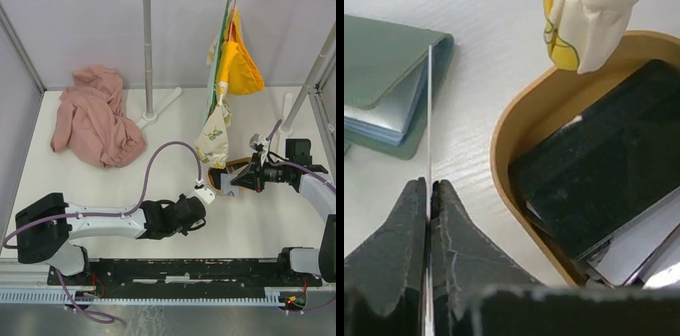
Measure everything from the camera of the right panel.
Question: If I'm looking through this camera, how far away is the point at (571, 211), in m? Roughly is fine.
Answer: 0.23 meters

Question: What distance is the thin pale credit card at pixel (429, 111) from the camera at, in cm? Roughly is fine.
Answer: 29 centimeters

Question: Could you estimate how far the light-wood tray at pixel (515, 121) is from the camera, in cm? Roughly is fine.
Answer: 24 centimeters

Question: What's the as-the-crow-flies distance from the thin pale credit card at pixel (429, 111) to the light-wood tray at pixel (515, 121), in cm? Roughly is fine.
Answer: 7 centimeters

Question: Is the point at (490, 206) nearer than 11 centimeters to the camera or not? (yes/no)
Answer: no

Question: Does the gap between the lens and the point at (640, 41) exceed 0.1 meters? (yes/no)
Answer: yes

